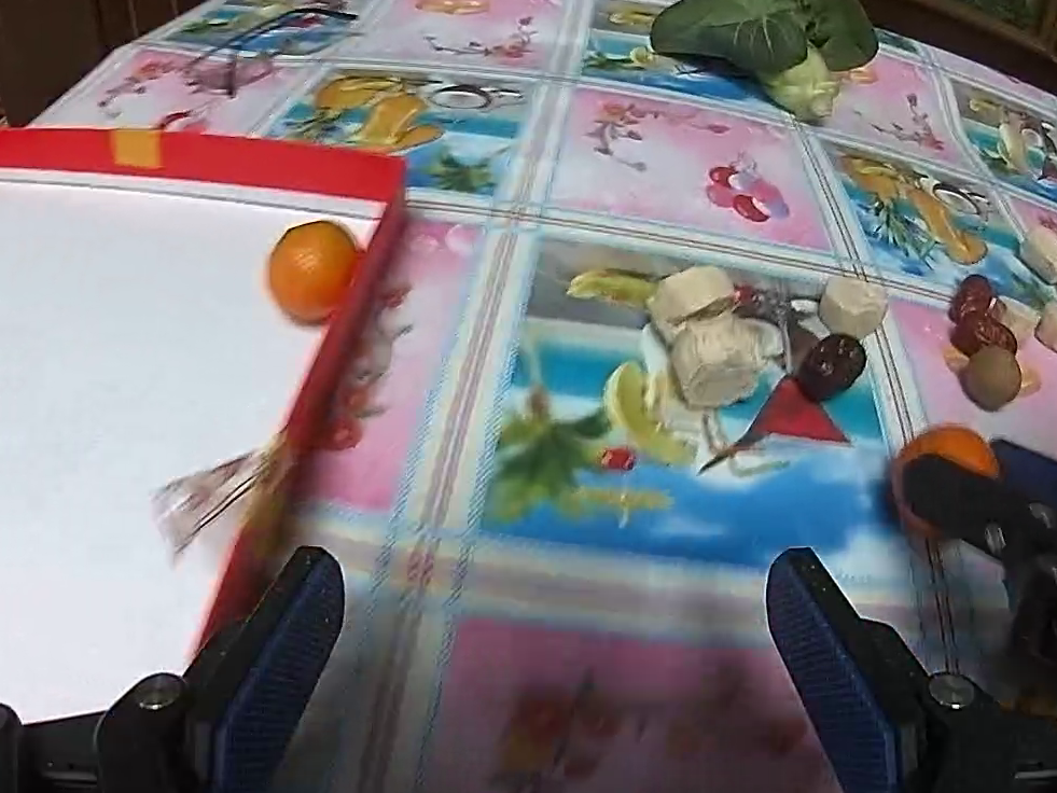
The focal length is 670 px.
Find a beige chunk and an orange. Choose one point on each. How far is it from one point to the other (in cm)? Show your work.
Beige chunk: pixel (852, 307), depth: about 21.7 cm
Orange: pixel (314, 259), depth: about 18.2 cm
Gap in the image plane: about 17.5 cm
Depth gap = 21.7 - 18.2 = 3.5 cm
Distance = sqrt(gap in the image plane^2 + depth gap^2) = sqrt(17.5^2 + 3.5^2) = 17.8 cm
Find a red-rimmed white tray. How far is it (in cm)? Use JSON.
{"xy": [51, 327], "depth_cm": 17.7}
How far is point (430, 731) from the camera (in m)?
0.13
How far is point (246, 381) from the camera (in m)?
0.18
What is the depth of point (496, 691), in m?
0.14
